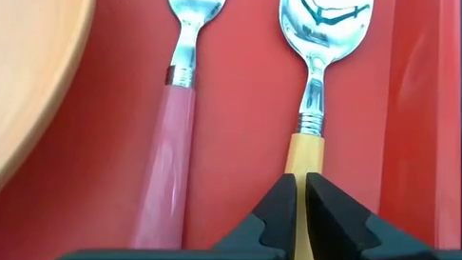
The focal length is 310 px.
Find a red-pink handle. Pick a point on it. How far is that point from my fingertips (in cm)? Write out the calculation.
Where the fingertips would meet: at (298, 184), depth: about 10.9 cm
Red-pink handle: at (158, 232), depth: about 9.3 cm
Ahead = object depth - fingertip depth = 9.3 - 10.9 = -1.6 cm
Right of the fingertips: about -4.4 cm
Down from the fingertips: about 1.2 cm
Straight-line distance = sqrt(ahead^2 + right^2 + down^2) = sqrt((-1.6)^2 + (-4.4)^2 + 1.2^2) = 4.8 cm
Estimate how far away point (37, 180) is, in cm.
10.0
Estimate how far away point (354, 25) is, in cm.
12.0
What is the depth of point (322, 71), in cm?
11.7
